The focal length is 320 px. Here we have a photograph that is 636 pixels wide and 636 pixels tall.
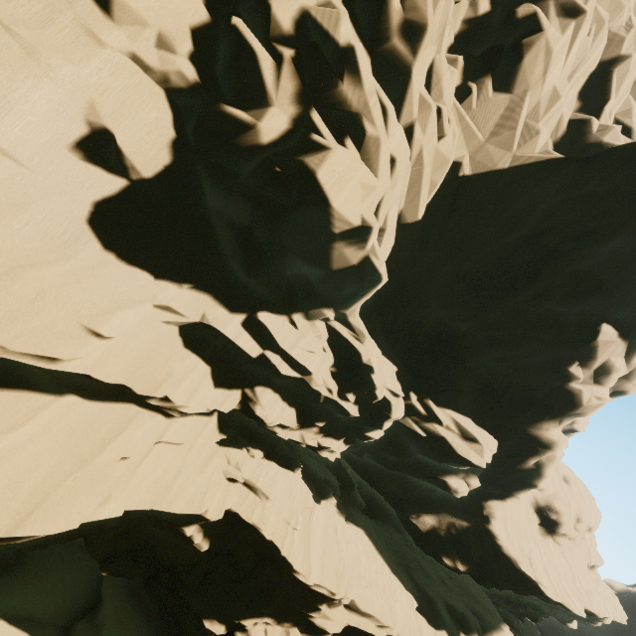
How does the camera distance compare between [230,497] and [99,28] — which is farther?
[230,497]

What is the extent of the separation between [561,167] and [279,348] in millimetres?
17818

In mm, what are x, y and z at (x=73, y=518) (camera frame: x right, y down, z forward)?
(-5425, 4435, 7043)

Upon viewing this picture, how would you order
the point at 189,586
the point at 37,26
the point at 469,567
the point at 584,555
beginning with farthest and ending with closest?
the point at 584,555 > the point at 469,567 > the point at 189,586 > the point at 37,26

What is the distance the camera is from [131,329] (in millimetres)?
8148

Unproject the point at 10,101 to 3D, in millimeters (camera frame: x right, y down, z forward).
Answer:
(-5312, -3733, 5492)

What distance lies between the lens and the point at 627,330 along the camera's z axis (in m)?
20.5

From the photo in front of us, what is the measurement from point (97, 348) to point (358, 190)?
733 centimetres

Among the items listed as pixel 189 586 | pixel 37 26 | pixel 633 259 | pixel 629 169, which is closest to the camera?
pixel 37 26

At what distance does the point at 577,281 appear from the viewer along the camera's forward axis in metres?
18.8

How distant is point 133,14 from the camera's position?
6145mm

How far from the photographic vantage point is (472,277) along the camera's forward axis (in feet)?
65.4

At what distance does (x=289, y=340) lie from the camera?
12.5 meters

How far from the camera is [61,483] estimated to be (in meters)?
7.01

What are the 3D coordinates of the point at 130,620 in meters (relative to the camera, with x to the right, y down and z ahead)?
(-9.25, 14.94, 15.70)

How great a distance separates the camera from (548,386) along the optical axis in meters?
21.5

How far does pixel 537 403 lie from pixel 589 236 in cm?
1111

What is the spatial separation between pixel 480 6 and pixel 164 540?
2678 centimetres

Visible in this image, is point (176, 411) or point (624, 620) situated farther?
point (624, 620)

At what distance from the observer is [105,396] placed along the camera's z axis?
30.3ft

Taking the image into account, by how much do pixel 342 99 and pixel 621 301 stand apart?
71.6ft

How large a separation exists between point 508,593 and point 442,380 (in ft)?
92.6
